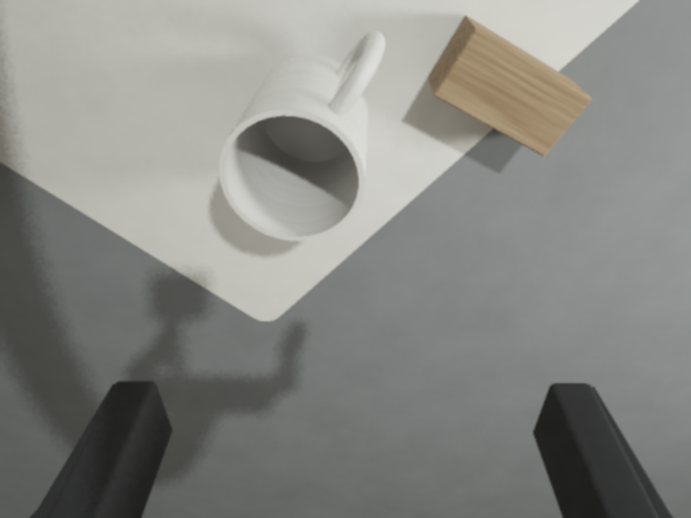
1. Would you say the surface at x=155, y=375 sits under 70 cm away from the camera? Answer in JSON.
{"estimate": true}
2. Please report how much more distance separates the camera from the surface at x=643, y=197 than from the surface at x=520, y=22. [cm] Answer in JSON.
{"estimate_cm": 6.5}
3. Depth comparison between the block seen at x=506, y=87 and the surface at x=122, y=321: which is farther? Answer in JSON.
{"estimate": "surface at x=122, y=321"}
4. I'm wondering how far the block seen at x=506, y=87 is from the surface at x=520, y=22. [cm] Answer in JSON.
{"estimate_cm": 4.7}
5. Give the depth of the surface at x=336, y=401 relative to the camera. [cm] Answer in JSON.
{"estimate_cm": 51.2}
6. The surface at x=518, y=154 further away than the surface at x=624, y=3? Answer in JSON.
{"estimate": true}
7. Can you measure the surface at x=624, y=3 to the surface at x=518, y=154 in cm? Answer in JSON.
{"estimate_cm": 10.2}
